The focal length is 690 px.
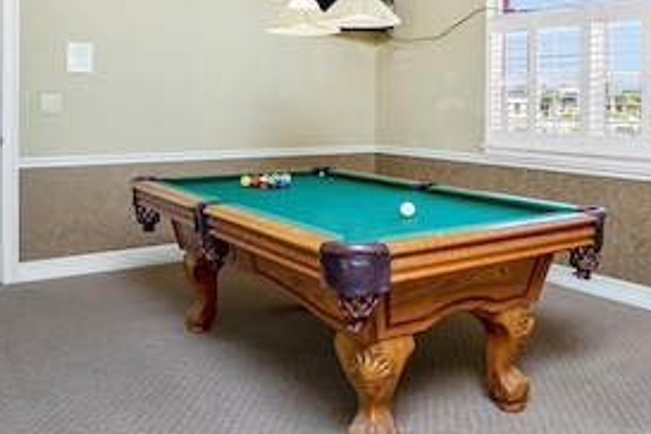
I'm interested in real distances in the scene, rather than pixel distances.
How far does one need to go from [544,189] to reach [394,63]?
196 centimetres

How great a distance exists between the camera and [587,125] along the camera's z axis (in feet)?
13.7

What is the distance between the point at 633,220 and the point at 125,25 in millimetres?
3664

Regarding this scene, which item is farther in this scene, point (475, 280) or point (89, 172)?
point (89, 172)

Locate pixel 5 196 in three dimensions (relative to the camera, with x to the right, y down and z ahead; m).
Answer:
(-1.99, -0.17, 4.77)

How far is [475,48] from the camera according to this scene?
4.93 m

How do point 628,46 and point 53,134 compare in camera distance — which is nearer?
point 628,46

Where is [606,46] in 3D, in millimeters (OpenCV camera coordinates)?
(1772, -1068, 4005)

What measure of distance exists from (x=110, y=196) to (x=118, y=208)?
10cm

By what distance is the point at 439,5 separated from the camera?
5.23 metres

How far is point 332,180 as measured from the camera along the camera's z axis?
4.12 m

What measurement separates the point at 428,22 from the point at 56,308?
3292 mm

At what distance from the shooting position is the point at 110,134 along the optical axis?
5042 mm

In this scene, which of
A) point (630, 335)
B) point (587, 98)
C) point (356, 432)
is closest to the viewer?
point (356, 432)

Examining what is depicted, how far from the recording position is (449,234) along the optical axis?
224cm

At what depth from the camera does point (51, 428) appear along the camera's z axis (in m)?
2.82

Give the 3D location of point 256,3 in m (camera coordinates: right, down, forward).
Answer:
(-0.53, -1.70, 5.38)

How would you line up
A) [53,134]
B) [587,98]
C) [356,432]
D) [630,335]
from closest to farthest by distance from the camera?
[356,432], [630,335], [587,98], [53,134]

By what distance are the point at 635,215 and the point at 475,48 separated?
1787 millimetres

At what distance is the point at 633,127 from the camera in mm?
3887

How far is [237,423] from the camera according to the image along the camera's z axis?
109 inches

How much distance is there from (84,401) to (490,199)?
1.86 m
